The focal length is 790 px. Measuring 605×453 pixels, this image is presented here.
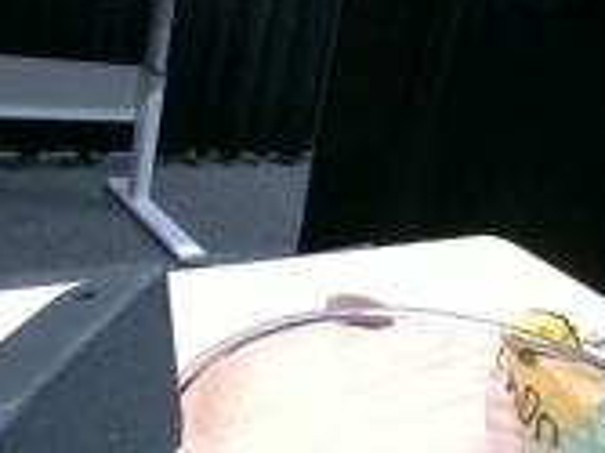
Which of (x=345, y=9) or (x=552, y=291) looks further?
(x=345, y=9)

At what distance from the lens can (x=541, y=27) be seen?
5.231 feet

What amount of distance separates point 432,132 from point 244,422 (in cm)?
157.8

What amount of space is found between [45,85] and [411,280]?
1663 mm

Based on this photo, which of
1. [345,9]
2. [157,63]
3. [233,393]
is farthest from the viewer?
[157,63]

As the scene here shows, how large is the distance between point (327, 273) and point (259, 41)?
7.163 feet

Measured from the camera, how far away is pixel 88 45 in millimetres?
2366

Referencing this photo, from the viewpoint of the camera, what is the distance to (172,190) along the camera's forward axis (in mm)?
2528

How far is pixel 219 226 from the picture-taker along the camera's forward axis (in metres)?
2.354

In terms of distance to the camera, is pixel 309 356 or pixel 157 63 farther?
pixel 157 63

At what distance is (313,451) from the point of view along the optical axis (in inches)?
9.44

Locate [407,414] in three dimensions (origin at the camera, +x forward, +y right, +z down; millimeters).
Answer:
(249, 34, 60)

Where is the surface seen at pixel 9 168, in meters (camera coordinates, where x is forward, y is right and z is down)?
(2.405, -0.810, -0.161)

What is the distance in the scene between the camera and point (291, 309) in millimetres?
569

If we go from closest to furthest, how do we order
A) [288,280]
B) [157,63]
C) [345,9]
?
[288,280] → [345,9] → [157,63]

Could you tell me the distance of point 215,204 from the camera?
249.6 centimetres

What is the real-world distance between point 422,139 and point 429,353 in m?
1.549

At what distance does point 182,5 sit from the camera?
99.54 inches

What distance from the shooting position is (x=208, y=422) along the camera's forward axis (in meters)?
0.209

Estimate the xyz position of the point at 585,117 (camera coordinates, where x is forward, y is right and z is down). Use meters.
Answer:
(1.508, 0.564, -0.218)

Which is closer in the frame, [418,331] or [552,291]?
[418,331]

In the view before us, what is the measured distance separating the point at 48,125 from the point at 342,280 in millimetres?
2088

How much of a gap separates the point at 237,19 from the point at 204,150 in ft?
1.500
